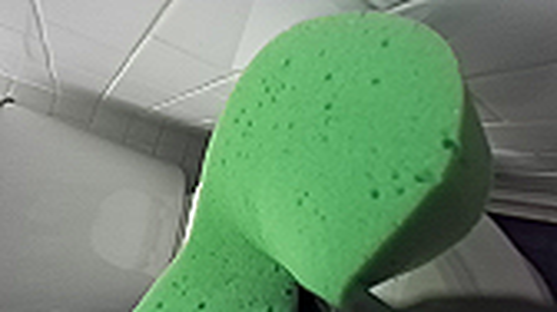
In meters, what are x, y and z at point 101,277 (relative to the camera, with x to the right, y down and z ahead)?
(-0.317, 0.221, 0.538)

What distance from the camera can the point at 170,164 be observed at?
0.650 meters

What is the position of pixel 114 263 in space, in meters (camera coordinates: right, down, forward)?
(-0.298, 0.200, 0.549)

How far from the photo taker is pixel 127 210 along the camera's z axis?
56.2 cm

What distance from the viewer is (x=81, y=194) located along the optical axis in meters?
0.519

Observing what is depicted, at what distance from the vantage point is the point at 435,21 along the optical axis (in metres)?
0.121

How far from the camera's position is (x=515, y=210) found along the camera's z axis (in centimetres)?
46.9

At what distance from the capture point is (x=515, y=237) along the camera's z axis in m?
0.491

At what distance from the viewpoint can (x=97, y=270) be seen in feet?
1.750

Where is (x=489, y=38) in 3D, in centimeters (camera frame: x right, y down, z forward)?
(9.3, -5.1, 12.2)

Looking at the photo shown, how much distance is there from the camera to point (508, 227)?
0.499 m

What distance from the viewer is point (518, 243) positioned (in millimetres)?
486
